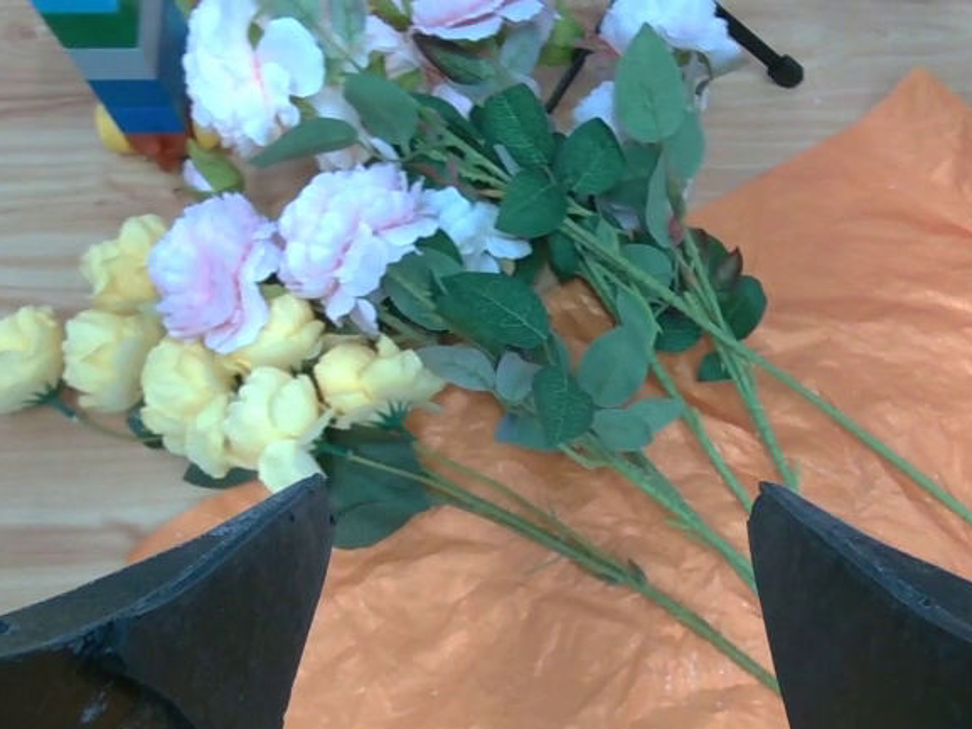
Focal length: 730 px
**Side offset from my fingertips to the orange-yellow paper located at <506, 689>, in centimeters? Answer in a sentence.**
The left-right offset of the orange-yellow paper located at <506, 689> with respect to the end effector is 1.8 cm left.

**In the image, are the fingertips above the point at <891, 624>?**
Yes.

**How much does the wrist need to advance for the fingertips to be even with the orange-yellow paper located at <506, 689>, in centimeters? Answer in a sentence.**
The along-axis distance from the fingertips to the orange-yellow paper located at <506, 689> works out to 3.2 cm.

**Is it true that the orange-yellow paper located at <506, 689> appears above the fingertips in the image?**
No.

